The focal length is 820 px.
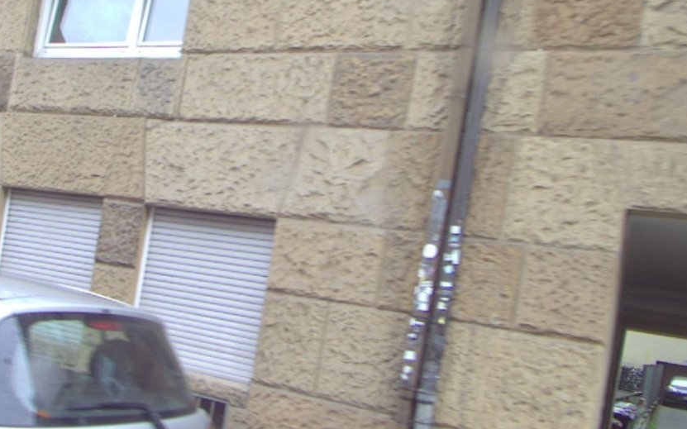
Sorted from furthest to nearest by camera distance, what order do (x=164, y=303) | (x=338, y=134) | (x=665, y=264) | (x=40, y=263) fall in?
(x=665, y=264), (x=40, y=263), (x=164, y=303), (x=338, y=134)

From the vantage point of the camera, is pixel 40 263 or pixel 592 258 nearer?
pixel 592 258

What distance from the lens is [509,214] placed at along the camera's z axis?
6299 mm

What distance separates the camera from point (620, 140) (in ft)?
20.1

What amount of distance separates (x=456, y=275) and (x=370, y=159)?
1151 millimetres

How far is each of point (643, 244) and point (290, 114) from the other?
3.24 meters

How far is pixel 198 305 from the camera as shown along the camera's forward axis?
7.28m

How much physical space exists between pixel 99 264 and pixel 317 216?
2.31 meters

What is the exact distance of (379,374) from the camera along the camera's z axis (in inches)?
253

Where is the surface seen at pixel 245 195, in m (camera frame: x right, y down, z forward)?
(-0.86, -0.16, 7.14)

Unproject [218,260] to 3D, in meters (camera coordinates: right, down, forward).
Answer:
(-1.12, 0.39, 7.27)

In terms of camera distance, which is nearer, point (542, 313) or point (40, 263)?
point (542, 313)

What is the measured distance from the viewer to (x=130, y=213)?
24.9 feet

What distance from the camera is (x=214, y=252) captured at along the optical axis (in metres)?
7.33

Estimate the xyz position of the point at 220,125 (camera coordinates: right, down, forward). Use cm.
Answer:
(-111, -77, 736)

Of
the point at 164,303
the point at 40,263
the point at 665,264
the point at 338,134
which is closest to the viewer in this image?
the point at 338,134

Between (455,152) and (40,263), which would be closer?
(455,152)

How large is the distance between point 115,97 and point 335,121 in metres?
2.35

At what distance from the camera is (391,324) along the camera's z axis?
6.46m

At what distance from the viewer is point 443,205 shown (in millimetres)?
6354

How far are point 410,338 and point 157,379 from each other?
10.3 feet

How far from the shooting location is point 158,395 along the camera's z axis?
3448 millimetres

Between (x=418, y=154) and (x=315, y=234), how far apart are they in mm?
1030
